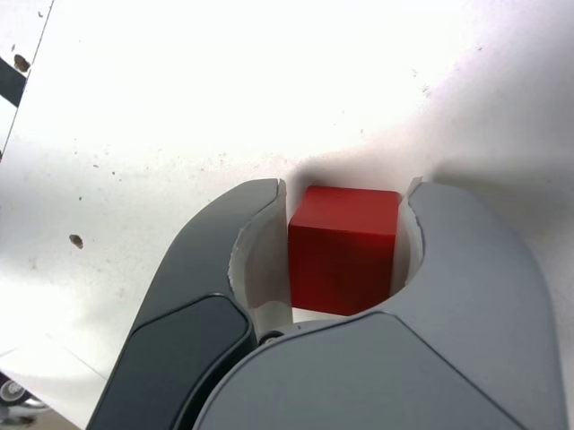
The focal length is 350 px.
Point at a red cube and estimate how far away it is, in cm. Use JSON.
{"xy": [343, 249], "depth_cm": 12.2}
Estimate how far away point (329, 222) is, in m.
0.125
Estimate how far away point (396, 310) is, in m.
0.063
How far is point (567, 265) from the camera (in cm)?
14.8
